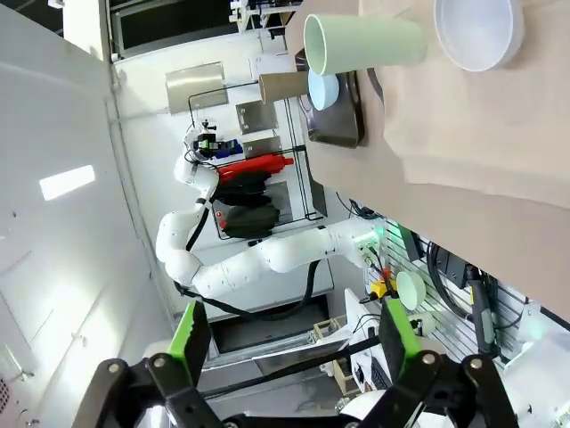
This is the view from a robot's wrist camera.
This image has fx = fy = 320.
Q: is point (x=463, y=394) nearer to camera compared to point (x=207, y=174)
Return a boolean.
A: true
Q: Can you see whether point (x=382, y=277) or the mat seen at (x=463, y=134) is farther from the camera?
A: point (x=382, y=277)
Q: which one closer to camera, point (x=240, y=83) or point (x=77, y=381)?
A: point (x=77, y=381)
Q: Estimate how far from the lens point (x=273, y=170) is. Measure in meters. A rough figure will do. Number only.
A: 4.4
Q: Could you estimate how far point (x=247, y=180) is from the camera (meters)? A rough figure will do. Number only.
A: 4.3
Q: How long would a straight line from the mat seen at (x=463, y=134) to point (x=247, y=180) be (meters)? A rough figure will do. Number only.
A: 4.1
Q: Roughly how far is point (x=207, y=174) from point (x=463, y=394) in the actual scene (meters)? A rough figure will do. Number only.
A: 1.2
